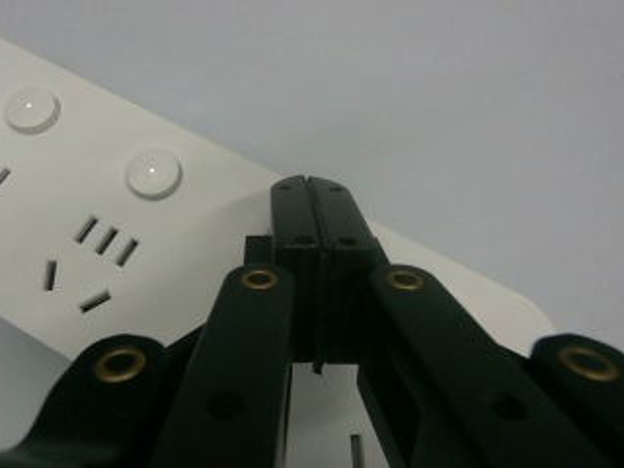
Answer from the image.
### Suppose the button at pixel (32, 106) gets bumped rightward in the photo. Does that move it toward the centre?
yes

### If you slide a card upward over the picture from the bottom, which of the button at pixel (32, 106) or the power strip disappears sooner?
the power strip

